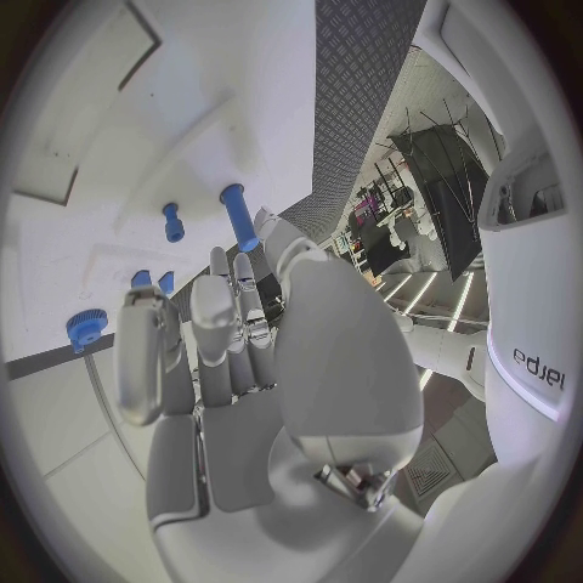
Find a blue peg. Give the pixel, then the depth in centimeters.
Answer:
(239, 216), 11.4 centimeters

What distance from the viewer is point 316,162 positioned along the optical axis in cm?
16.1

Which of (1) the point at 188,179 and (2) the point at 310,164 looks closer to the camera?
(1) the point at 188,179

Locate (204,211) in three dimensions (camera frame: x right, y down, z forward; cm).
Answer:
(-7.1, -5.5, 12.7)

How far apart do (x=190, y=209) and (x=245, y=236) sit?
0.052m

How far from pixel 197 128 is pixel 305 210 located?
0.749ft

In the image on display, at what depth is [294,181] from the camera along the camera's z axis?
17.2cm

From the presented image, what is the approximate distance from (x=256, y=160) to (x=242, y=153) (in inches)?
0.67

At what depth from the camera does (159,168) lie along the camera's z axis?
0.067 metres

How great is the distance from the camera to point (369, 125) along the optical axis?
0.431 ft

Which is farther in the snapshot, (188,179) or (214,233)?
(214,233)

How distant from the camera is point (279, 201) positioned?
0.193 m

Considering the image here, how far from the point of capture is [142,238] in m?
0.101

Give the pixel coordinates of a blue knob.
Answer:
(85, 324)

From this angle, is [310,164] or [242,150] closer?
[242,150]

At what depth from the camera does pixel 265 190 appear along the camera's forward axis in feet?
0.505

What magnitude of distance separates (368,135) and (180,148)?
0.648ft

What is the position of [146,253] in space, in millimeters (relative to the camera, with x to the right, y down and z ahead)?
(-129, -28, 117)

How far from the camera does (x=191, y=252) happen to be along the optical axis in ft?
0.558
